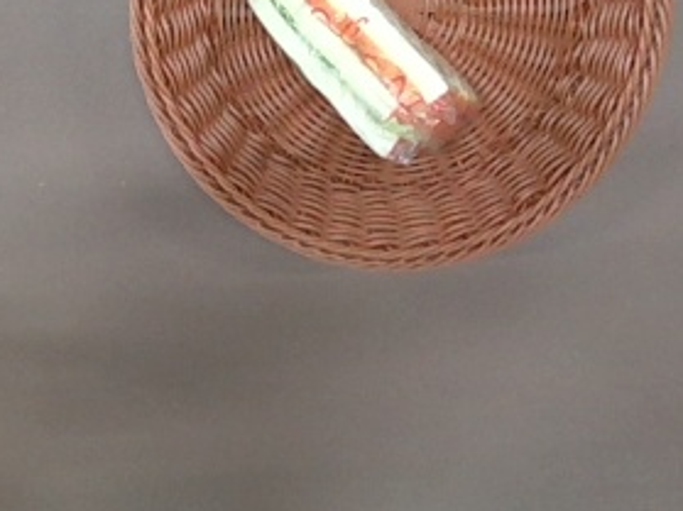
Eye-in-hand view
Query: In this photo, does the point at <317, 57> lie less than 30cm from the point the shot was taken from? Write 1 for yes and 0 for no.
Result: 0
Query: I want to know how far the point at <520, 275> is from the camera. Measure in centimeters.
Result: The picture puts the point at <520, 275> at a depth of 62.1cm.
Query: I want to know how far the point at <356, 377> is from the camera. Measure in centimeters.
Result: The point at <356, 377> has a depth from the camera of 64.5cm.
Query: quick q: the point at <483, 199> under 30cm from the cam? Write 1 for yes and 0 for no.
Result: 0
Query: Need depth of the point at <155, 282> from the camera. Measure in centimeters.
Result: The depth of the point at <155, 282> is 62.4cm.
Query: What is the depth value of the point at <314, 150>? Measure in centimeters.
Result: Measured from the camera, the point at <314, 150> is 58.3cm away.
Query: What is the depth value of the point at <500, 196>? Measure in centimeters.
Result: Relative to the camera, the point at <500, 196> sits at a depth of 56.8cm.
Query: What's the 3D distance the point at <356, 377> to the point at <314, 150>? Measure in centimeters.
Result: The point at <356, 377> and the point at <314, 150> sit about 16.2cm from each other.
